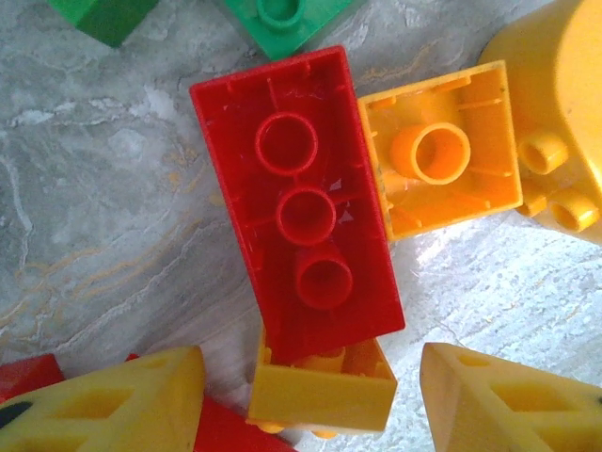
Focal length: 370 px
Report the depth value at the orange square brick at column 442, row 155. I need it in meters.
0.09 meters or so.
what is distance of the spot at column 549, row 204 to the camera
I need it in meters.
0.09 meters.
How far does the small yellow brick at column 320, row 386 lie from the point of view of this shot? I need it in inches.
Estimated at 3 inches.
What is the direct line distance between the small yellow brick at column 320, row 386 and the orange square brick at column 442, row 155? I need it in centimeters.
Best guess: 6 centimeters.
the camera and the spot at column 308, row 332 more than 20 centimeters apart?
No
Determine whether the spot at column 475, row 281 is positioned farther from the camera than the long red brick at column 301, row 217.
Yes
